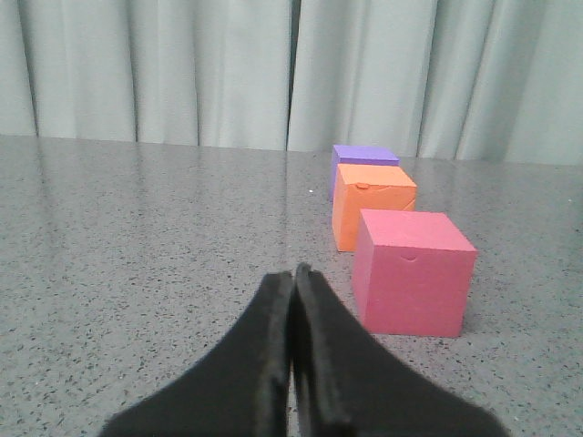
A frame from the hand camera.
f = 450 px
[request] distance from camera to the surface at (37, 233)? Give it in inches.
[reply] 15.0 inches
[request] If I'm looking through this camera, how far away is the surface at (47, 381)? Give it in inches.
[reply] 8.7 inches
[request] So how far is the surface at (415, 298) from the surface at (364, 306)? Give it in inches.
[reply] 1.2 inches
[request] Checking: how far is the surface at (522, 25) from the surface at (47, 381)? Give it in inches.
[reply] 28.7 inches
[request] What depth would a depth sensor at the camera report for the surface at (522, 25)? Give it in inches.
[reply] 26.3 inches
